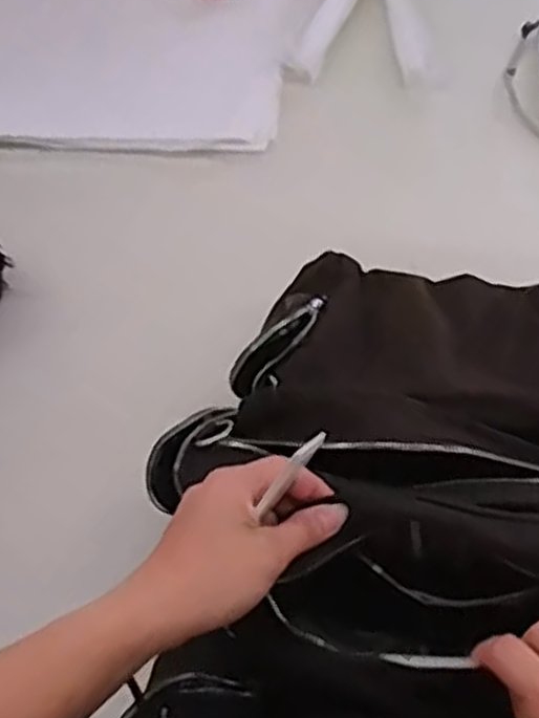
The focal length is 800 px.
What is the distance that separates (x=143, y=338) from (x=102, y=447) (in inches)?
4.08

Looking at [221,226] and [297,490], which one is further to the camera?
[221,226]

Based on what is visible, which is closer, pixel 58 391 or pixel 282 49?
pixel 58 391

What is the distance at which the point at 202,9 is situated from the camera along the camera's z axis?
3.628 ft

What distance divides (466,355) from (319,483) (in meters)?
0.214

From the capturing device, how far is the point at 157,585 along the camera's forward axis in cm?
38.2

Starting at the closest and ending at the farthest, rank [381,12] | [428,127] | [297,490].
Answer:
[297,490] → [428,127] → [381,12]

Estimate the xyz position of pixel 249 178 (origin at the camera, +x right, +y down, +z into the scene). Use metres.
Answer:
(-0.020, -0.197, 0.879)

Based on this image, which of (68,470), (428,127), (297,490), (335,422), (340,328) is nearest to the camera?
(297,490)

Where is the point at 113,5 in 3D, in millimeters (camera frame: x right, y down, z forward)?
(-207, -479, 1112)

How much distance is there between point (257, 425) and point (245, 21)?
0.749 m

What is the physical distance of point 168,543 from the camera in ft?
1.343

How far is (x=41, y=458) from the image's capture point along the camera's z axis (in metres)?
0.706

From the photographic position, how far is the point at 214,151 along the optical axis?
36.02 inches

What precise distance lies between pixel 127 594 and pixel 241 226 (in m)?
0.506

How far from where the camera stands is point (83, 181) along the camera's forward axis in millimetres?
876

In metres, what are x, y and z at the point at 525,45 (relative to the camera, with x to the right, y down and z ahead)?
(0.336, -0.410, 1.015)

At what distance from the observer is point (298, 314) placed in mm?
618

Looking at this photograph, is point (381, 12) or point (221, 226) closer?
point (221, 226)

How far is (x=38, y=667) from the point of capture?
1.165 feet

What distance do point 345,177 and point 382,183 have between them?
0.041 metres

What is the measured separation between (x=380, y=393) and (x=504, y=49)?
0.657m

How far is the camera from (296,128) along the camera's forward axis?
941 millimetres
